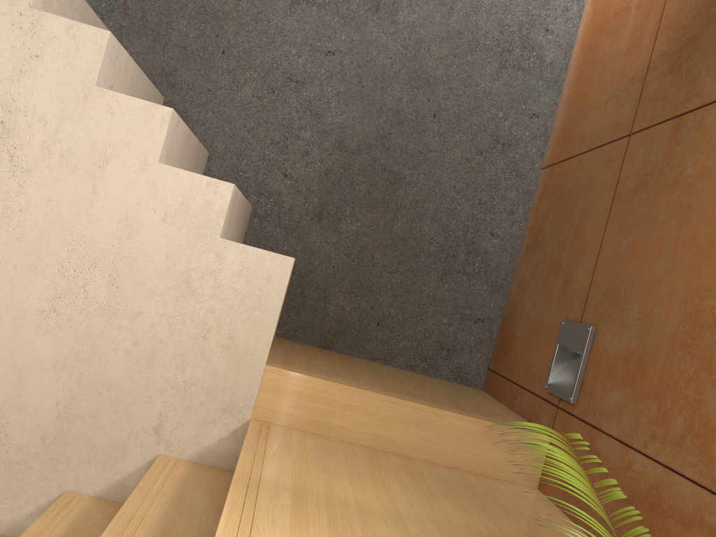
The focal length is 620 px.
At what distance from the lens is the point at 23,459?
6.40 ft

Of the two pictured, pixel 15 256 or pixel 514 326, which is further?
pixel 514 326

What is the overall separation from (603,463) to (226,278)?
1.26 m

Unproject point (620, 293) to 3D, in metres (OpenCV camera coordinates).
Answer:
(0.82, 0.08, 1.93)

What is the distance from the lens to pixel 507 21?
291 centimetres

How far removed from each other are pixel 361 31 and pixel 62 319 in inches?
71.1

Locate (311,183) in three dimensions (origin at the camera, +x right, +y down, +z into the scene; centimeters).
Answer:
(-21, -39, 283)

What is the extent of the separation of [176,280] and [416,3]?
1.76 m

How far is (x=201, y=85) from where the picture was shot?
278cm

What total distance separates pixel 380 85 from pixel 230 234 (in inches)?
43.0

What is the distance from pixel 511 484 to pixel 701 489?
0.78 metres

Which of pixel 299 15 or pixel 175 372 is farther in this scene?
pixel 299 15

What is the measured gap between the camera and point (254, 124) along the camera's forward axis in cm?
280

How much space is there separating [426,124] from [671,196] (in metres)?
1.32

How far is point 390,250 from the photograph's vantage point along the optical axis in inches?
113

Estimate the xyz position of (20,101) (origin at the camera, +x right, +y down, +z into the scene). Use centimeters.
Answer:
(-106, -52, 194)

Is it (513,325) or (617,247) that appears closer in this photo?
(617,247)

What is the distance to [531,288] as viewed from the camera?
2647 mm

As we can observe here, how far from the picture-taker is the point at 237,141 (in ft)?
9.17

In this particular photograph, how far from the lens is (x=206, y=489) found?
181 cm

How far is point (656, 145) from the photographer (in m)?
1.95

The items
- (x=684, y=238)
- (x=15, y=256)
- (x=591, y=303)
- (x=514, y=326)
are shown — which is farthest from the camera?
(x=514, y=326)

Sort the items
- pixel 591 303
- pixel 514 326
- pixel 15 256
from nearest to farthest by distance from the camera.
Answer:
1. pixel 15 256
2. pixel 591 303
3. pixel 514 326
